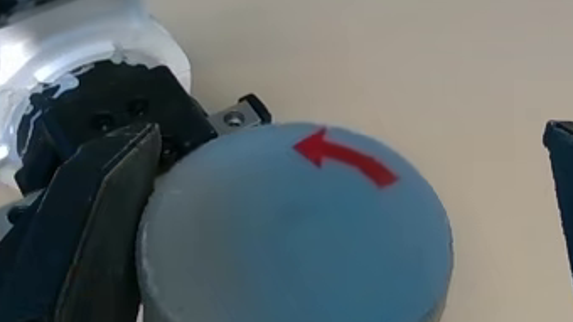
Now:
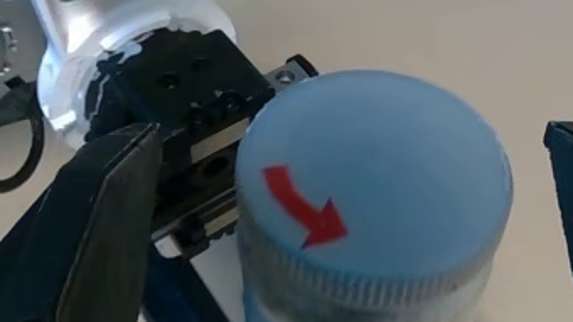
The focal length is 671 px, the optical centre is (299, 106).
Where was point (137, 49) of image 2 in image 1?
[73, 83]
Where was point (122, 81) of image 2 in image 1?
[49, 120]
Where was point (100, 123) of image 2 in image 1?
[32, 161]
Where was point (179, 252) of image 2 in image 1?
hidden
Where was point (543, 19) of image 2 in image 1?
[531, 48]
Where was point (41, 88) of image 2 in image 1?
out of view
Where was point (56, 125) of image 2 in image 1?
out of view
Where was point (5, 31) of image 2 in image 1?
out of view
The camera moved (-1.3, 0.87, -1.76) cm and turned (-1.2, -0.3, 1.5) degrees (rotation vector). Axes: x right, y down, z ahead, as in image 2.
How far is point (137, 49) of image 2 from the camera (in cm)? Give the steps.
Match in image 1: (73, 83)
Lens distortion: small
Corrected for the turn = (73, 83) rotated by (1.2, 0.3, -1.5) degrees = (76, 75)
Shift in x = 76 - 137 = -61 px
Pixels from centre = 76 - 299 = -223 px
Depth = (focal length * move right - pixels from centre * move ahead) / shift = (671 * (-1.3) - (-223) * (-1.76)) / (-61) = (-872.3 - 392.48) / (-61) = -1264.78 / (-61) = 20.7 cm
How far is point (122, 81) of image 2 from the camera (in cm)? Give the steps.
Match in image 1: (49, 120)
Lens distortion: small
Corrected for the turn = (49, 120) rotated by (1.2, 0.3, -1.5) degrees = (53, 112)
Shift in x = 53 - 122 = -69 px
Pixels from centre = 53 - 299 = -246 px
Depth = (focal length * move right - pixels from centre * move ahead) / shift = (671 * (-1.3) - (-246) * (-1.76)) / (-69) = (-872.3 - 432.96) / (-69) = -1305.26 / (-69) = 18.9 cm
